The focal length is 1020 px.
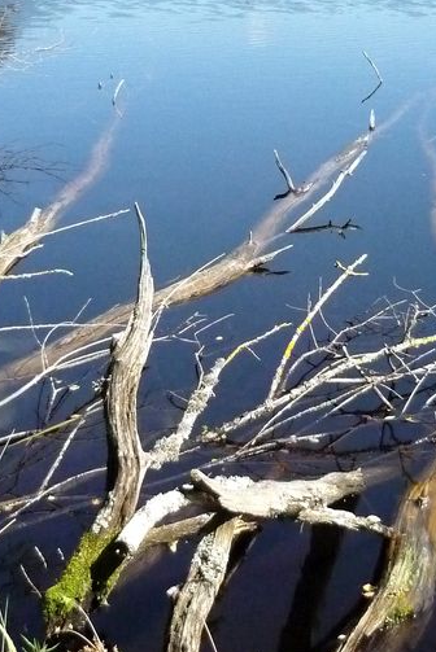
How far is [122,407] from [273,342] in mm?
2025

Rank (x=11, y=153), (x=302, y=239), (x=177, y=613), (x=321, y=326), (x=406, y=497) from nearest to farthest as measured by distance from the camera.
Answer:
1. (x=177, y=613)
2. (x=406, y=497)
3. (x=321, y=326)
4. (x=302, y=239)
5. (x=11, y=153)

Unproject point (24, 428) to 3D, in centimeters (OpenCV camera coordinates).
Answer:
(-98, 52, 529)

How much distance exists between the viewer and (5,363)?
589cm

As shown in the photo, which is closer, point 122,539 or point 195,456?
point 122,539

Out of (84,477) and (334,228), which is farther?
(334,228)

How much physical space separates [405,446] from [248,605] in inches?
55.2

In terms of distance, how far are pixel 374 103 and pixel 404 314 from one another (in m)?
5.39

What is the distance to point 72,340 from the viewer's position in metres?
5.98

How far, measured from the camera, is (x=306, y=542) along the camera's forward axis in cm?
451

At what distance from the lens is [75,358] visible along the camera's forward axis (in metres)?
5.88

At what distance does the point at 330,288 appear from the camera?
6460 mm

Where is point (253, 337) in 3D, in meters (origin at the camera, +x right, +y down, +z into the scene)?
(0.22, 0.07, 6.24)

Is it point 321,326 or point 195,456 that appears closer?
point 195,456

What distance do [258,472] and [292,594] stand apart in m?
0.81

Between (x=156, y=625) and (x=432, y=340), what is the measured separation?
2.27 metres

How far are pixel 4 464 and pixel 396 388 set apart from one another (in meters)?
2.17

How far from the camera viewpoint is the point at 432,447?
512cm

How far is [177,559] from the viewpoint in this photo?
4.38 metres

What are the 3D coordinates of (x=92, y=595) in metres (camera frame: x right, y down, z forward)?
(-0.46, 1.00, 3.89)

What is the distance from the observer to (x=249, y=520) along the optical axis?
408cm

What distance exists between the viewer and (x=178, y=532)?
4.01 metres

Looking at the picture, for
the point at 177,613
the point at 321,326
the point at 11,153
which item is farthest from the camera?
the point at 11,153
